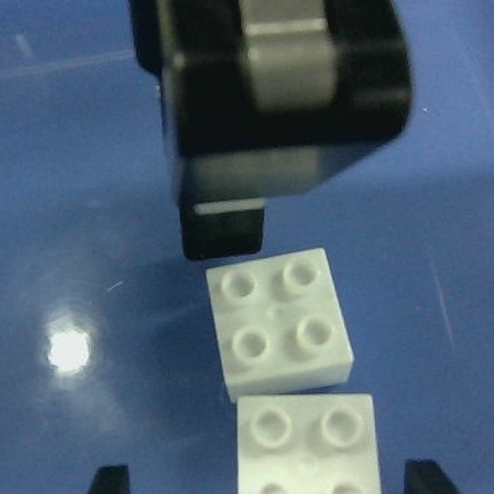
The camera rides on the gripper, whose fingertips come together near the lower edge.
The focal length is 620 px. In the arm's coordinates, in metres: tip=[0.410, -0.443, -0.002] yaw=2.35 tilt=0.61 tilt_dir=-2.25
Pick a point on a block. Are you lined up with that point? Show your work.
Block: pixel (307, 447)
Going straight down, the gripper lands at: (265, 491)
Error right in the picture ≈ 0.011 m
Error up in the picture ≈ 0.006 m
Picture right, in the arm's axes = (cos(yaw), sin(yaw)) = (cos(2.35), sin(2.35)) = (-0.703, 0.711)
Picture up, in the arm's axes = (-sin(yaw), cos(yaw)) = (-0.711, -0.703)
Move = error right × picture right + error up × picture up = 0.011 × (-0.703, 0.711) + 0.006 × (-0.711, -0.703) = (-0.012, 0.004) m
Goal = tip + move = (0.410, -0.443) + (-0.012, 0.004) = (0.398, -0.439) m
Distance to move = √((-0.012)² + 0.004²) = 0.013 m
Lined up (within 0.02 m)? 0.013 < 0.02, so yes
